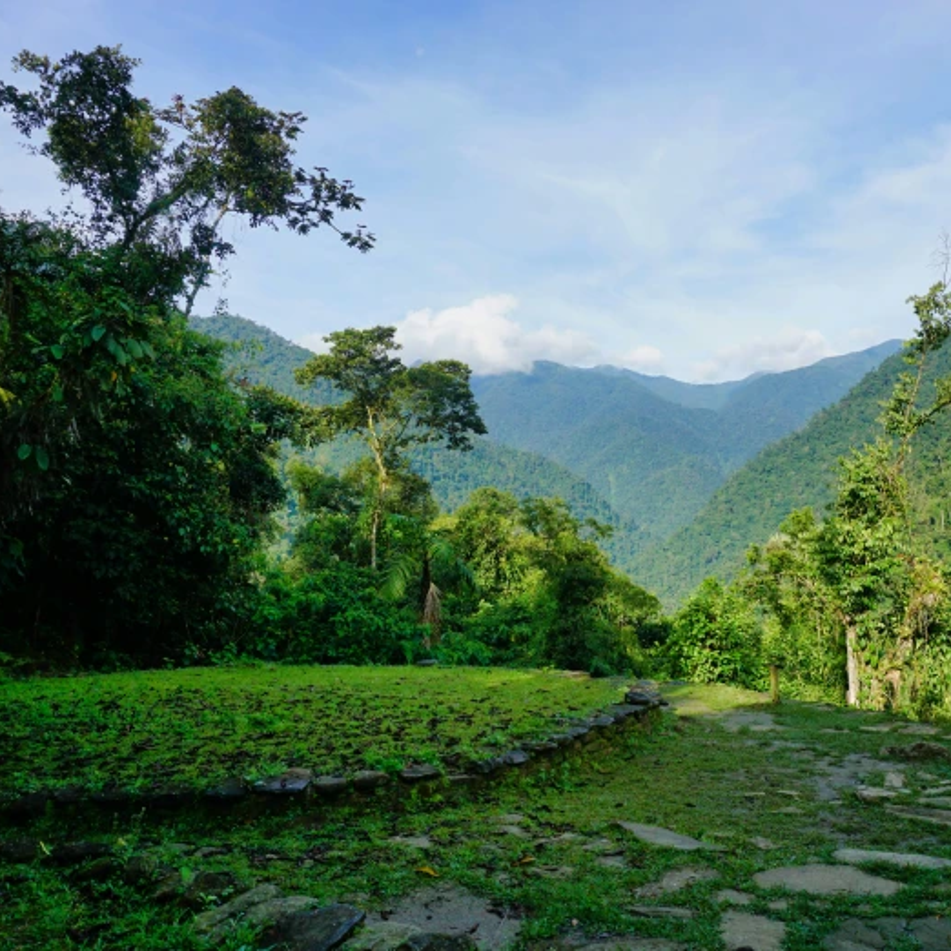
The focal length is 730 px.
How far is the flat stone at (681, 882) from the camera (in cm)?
335.5
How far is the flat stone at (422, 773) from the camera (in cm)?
450.8
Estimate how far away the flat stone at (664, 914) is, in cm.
293.4
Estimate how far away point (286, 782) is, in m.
4.000
